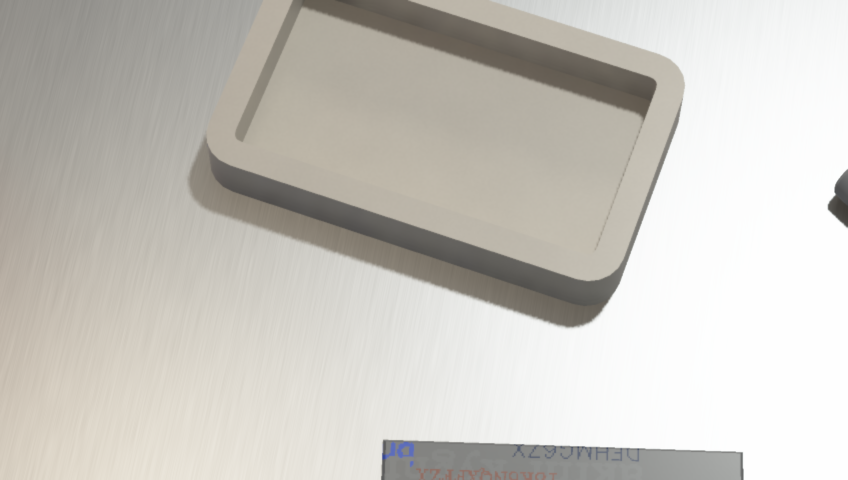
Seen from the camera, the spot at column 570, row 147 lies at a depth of 725 millimeters.
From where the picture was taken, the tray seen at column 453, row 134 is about 726 millimeters away.
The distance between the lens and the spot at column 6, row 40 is 741 millimeters.
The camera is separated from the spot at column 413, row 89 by 731 millimeters.
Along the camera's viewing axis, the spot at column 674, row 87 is 718 millimeters out.
